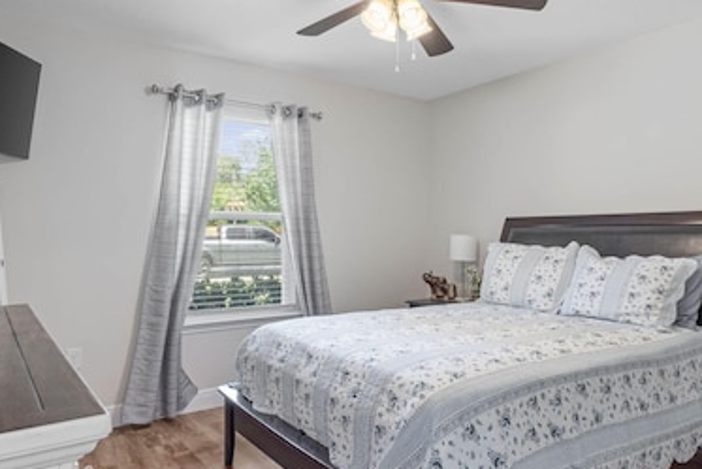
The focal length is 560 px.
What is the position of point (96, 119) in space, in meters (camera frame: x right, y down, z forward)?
(-1.67, -0.76, 3.86)

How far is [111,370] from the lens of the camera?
3.92m

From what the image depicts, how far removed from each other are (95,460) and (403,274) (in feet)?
9.58

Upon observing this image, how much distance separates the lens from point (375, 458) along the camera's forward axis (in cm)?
202

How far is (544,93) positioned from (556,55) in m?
0.33

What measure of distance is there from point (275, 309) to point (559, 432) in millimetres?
2978

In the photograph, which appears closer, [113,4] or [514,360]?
[514,360]

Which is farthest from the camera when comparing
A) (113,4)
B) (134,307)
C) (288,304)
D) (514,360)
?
(288,304)

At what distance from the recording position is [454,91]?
508 centimetres

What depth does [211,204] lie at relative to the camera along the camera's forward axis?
172 inches

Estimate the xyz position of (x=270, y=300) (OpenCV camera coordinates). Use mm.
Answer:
(-655, 548, 4714)

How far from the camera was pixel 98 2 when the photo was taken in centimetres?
333

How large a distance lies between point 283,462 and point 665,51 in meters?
3.35

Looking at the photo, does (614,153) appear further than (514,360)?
Yes

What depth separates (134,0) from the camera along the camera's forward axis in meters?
3.28

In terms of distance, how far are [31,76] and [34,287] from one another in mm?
1282

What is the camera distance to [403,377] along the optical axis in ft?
6.74

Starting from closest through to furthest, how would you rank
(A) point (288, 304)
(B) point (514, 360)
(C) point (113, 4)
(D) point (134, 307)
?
(B) point (514, 360), (C) point (113, 4), (D) point (134, 307), (A) point (288, 304)

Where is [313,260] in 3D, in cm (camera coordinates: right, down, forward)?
(-29, 22, 460)

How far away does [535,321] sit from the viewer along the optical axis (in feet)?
10.1

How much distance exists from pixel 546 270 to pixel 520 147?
133 centimetres

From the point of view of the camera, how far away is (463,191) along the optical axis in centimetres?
507
